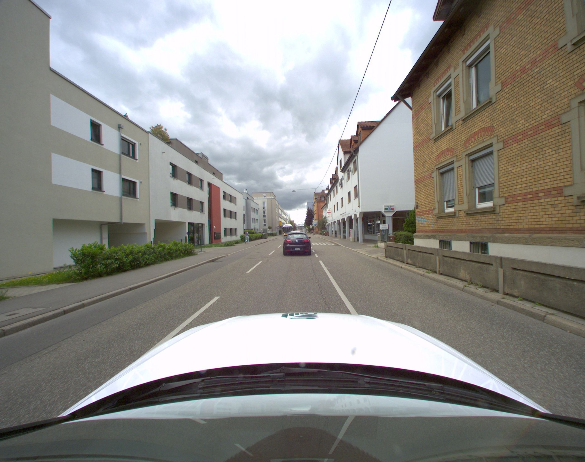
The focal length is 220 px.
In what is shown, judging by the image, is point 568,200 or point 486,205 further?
point 486,205

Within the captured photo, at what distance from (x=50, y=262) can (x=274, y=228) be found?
59720mm

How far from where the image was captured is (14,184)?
30.2 feet

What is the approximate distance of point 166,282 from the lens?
23.7 ft

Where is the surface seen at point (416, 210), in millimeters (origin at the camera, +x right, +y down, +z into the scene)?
(6155, -953, 11237)

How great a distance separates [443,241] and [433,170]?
3.09 m

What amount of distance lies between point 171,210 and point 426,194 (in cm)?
2046

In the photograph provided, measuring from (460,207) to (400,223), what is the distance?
2219 centimetres

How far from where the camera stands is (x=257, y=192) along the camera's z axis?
236 ft

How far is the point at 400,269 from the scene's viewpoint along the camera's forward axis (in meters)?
8.28

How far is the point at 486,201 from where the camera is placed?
23.9 feet

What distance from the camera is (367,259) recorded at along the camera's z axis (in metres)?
11.2

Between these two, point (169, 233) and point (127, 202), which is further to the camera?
point (169, 233)

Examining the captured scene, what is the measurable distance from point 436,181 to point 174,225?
23.4 metres

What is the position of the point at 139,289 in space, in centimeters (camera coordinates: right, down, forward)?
(-472, 175, 655)

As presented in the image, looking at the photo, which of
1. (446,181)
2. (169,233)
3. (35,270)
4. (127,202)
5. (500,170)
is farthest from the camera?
(169,233)

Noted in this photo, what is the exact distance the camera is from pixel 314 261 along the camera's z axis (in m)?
10.6

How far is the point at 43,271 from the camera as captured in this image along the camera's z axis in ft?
33.4

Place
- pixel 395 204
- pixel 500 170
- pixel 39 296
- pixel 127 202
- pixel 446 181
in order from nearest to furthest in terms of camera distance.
pixel 39 296 → pixel 500 170 → pixel 446 181 → pixel 127 202 → pixel 395 204

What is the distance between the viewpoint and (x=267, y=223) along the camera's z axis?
70.0m

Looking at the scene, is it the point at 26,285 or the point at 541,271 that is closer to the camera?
the point at 541,271

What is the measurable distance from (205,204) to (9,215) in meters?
18.9

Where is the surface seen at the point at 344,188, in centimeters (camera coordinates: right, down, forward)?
(647, -541, 2923)
